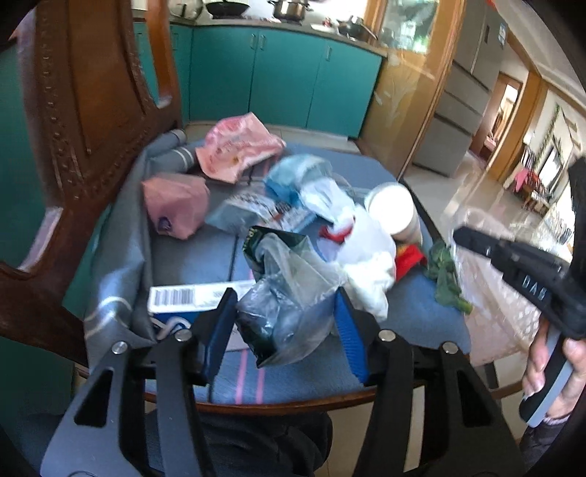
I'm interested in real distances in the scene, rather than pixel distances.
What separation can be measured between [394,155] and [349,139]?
0.57 meters

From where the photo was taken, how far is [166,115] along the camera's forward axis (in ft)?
0.90

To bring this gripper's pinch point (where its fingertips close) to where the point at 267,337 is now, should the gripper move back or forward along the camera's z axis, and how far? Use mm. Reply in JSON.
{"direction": "back", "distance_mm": 28}

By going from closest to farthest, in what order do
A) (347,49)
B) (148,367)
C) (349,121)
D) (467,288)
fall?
(148,367) < (467,288) < (347,49) < (349,121)

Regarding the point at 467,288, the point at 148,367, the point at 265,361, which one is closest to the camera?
the point at 148,367

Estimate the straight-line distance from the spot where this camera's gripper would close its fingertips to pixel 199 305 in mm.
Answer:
61

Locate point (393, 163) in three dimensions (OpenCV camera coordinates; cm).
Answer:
(64.7, -43.1, 116.9)

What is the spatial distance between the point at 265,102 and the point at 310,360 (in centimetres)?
155.7

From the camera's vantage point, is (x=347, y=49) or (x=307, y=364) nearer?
(x=307, y=364)

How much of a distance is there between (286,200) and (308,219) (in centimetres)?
3.0

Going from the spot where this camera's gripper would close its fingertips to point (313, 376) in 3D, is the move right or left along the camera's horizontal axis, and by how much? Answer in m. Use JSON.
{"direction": "right", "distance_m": 0.023}

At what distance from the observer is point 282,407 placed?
0.13 meters

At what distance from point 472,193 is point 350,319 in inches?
99.12

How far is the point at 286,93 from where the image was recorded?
51.06 inches

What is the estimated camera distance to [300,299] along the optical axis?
0.10 m

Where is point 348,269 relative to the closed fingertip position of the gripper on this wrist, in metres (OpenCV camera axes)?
(0.048, -0.011, 0.029)

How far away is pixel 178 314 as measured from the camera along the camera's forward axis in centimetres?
13.7

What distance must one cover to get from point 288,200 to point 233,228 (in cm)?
6.3

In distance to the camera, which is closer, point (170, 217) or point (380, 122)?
point (170, 217)

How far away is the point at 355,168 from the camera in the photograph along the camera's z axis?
0.36 m

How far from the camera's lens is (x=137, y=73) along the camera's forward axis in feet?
0.57

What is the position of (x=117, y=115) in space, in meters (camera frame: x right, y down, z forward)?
(-0.175, -0.127, 0.161)

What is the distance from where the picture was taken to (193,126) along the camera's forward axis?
1.35 meters

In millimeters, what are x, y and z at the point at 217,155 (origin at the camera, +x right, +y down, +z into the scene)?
(-92, -113, 289)

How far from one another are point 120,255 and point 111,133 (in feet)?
0.41

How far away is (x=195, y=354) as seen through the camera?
0.217ft

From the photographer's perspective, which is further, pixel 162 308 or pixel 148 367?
pixel 162 308
